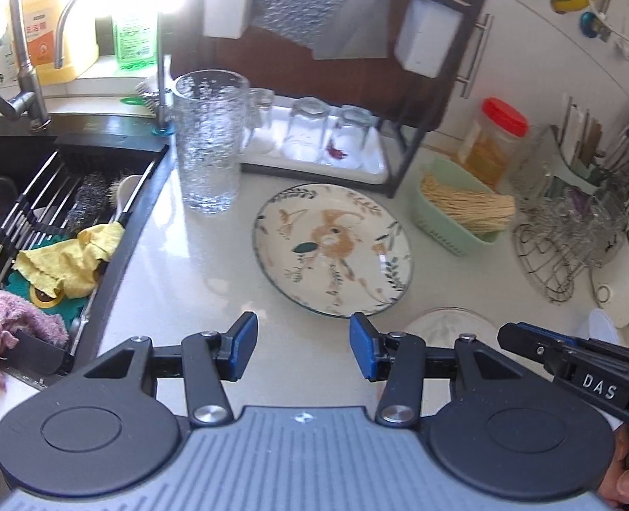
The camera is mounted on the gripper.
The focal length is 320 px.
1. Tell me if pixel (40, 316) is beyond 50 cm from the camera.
No
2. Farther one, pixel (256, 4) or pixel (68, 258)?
It would be pixel (68, 258).
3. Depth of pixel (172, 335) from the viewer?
Pixel (172, 335) sits about 27.9 cm away.
